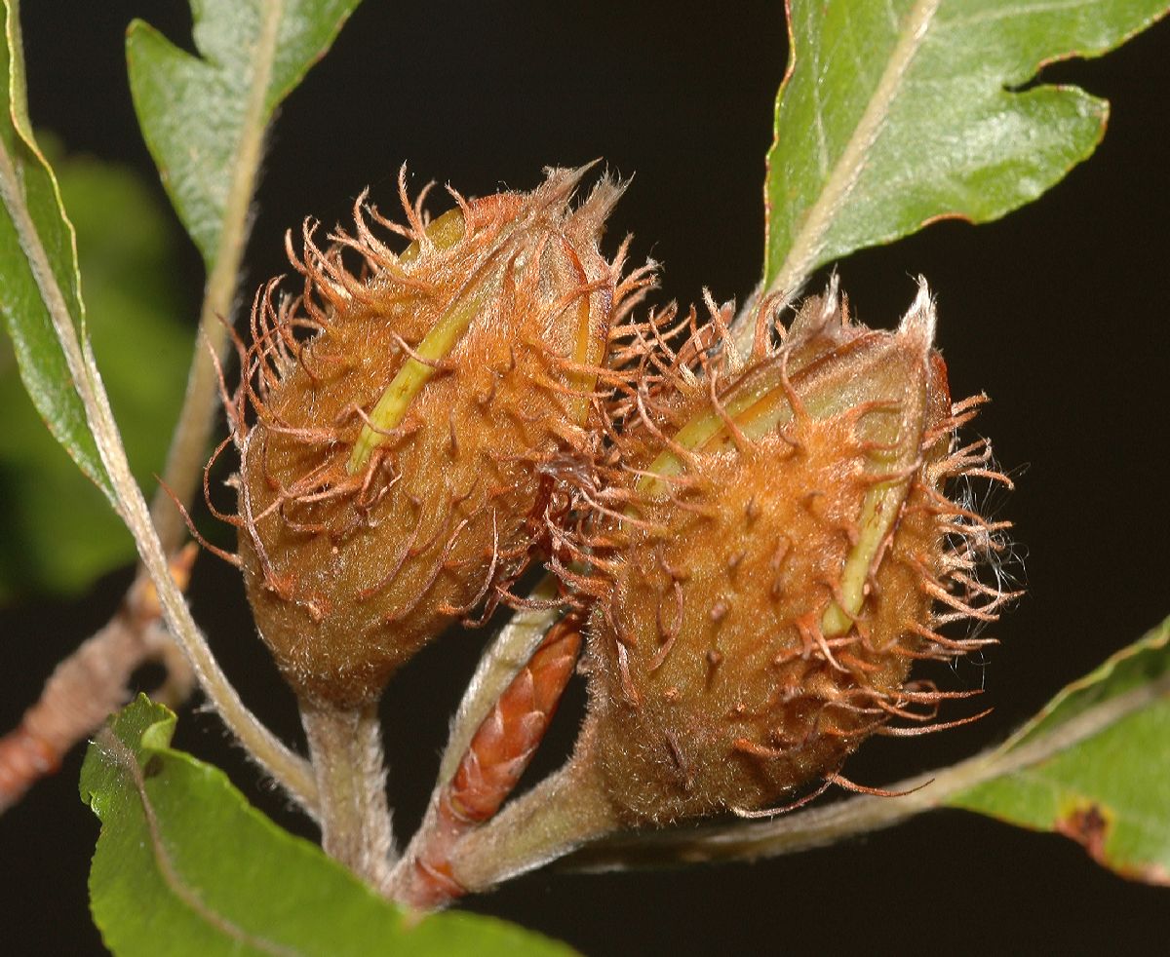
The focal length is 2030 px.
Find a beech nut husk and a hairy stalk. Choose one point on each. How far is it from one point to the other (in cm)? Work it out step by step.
Beech nut husk: at (411, 422), depth ≈ 7.7 cm
Hairy stalk: at (350, 787), depth ≈ 8.9 cm
Difference in the image plane ≈ 1.6 cm
Depth difference = 8.9 − 7.7 = 1.2 cm
Total distance = √(difference in the image plane² + depth difference²) = √(1.6² + 1.2²) = 2.0 cm
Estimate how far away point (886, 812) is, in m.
0.089
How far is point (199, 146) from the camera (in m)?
0.104
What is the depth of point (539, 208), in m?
0.078
